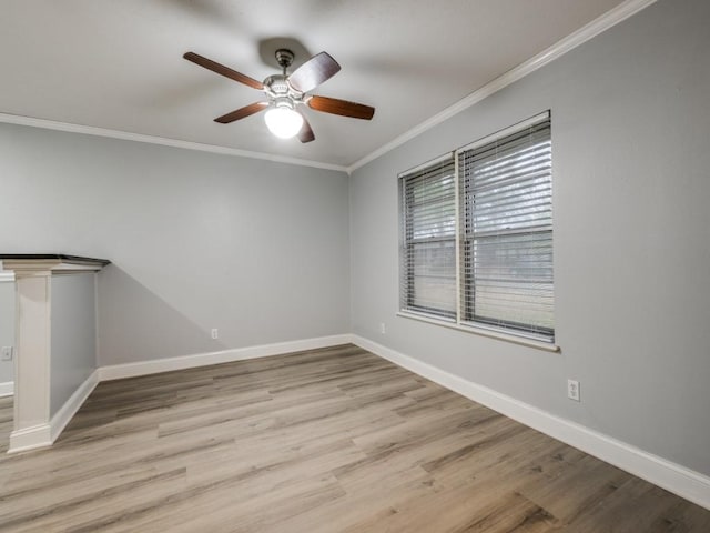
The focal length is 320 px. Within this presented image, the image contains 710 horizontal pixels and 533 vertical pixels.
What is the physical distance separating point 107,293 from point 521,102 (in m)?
3.96

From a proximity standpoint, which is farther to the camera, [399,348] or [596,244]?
[399,348]

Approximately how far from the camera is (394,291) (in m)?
3.58

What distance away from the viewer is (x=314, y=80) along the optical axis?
6.00 feet

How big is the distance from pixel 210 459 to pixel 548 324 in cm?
223

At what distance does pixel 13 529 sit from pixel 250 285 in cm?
261

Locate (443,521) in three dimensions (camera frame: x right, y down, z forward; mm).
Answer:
(376, 1086, 1371)

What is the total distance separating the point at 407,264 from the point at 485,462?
202 cm

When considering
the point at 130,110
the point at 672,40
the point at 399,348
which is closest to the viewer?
the point at 672,40

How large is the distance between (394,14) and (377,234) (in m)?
2.31

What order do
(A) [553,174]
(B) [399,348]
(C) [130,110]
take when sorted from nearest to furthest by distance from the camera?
(A) [553,174], (C) [130,110], (B) [399,348]

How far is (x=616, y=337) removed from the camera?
1.75 meters

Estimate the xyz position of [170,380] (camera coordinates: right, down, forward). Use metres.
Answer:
(-1.79, 1.10, 3.11)

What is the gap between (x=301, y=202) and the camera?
4078 mm

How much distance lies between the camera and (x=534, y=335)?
2.19 meters

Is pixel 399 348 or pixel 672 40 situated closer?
pixel 672 40

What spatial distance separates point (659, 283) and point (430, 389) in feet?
5.83

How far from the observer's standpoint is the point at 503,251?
239cm

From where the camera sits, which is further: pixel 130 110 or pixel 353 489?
pixel 130 110

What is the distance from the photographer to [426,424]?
2195 mm

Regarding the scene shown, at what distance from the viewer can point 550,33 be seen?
188cm

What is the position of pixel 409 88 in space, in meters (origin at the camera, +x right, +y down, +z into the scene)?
(0.42, -1.37, 2.47)

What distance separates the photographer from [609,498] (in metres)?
1.50
